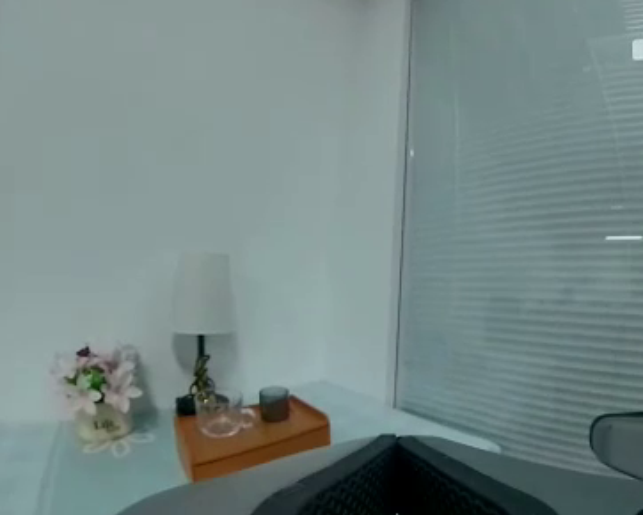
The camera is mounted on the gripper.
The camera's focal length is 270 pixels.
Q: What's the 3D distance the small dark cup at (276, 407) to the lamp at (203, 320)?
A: About 237mm, straight-line.
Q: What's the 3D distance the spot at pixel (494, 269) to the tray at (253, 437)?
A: About 566mm, straight-line.
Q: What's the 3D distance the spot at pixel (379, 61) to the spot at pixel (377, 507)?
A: About 1195mm, straight-line.
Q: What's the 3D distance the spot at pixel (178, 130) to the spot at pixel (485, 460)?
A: About 855mm, straight-line.
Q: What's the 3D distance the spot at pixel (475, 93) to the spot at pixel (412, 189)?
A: About 314mm, straight-line.
